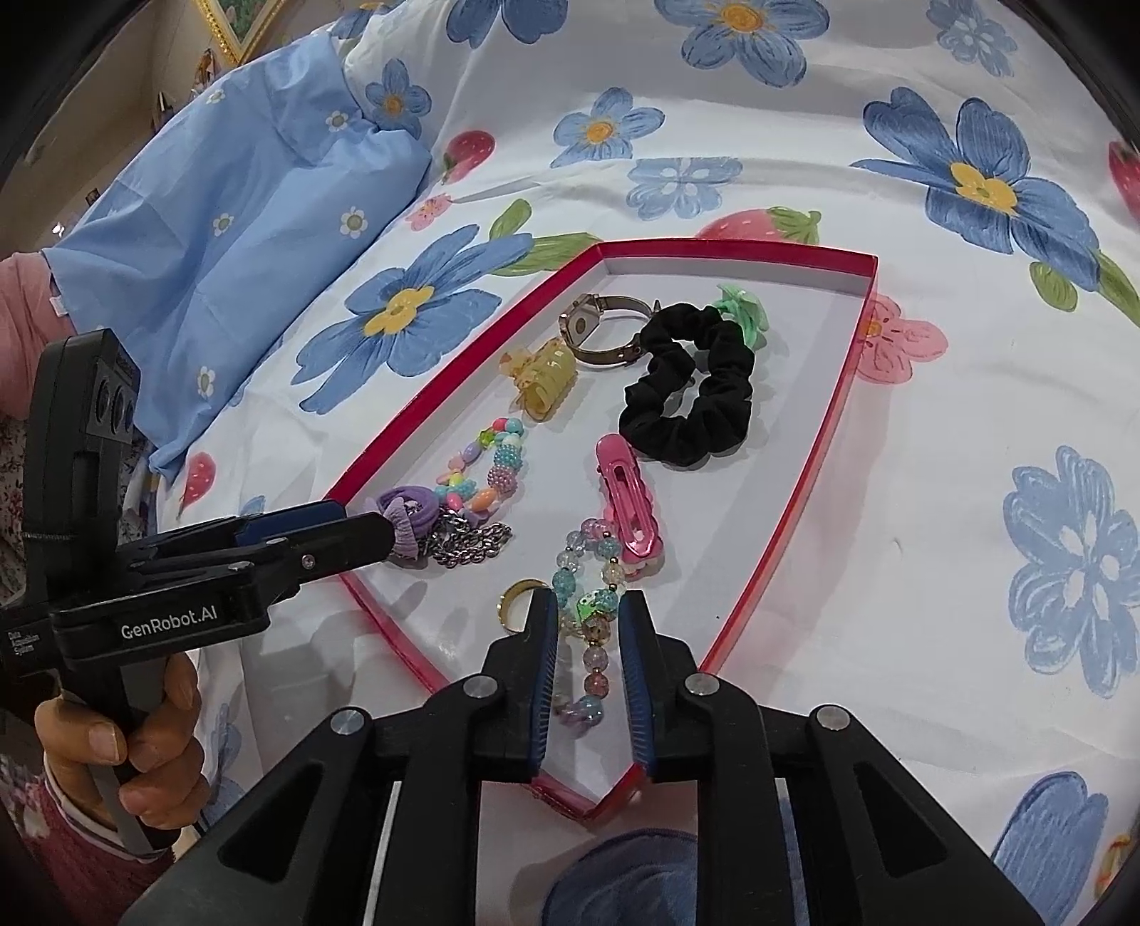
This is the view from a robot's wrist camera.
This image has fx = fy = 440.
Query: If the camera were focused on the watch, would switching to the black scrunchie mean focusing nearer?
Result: yes
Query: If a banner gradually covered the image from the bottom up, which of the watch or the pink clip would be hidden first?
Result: the pink clip
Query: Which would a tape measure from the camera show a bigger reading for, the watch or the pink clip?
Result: the watch
